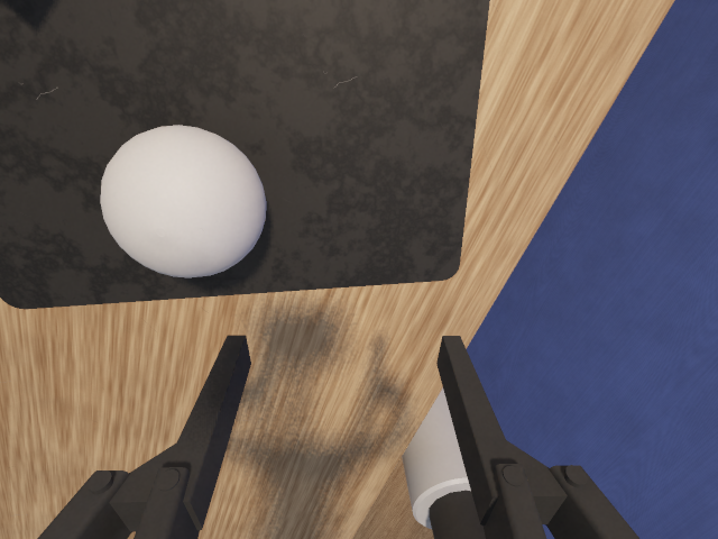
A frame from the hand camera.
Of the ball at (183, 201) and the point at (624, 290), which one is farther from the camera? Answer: The point at (624, 290).
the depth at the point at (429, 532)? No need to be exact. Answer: 208 cm.
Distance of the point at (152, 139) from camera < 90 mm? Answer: Nope.
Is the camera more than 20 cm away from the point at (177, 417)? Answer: Yep.
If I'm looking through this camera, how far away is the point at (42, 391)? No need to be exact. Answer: 27 cm.
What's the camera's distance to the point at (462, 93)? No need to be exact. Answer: 20 cm.
